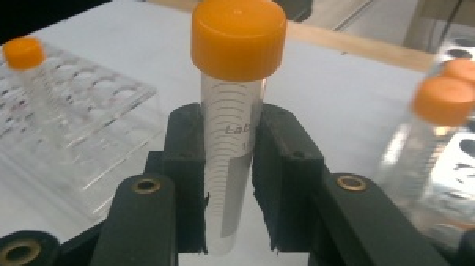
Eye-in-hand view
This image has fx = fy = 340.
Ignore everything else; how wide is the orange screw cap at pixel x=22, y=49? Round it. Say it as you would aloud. two centimetres
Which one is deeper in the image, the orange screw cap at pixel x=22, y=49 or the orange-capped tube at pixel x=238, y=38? the orange screw cap
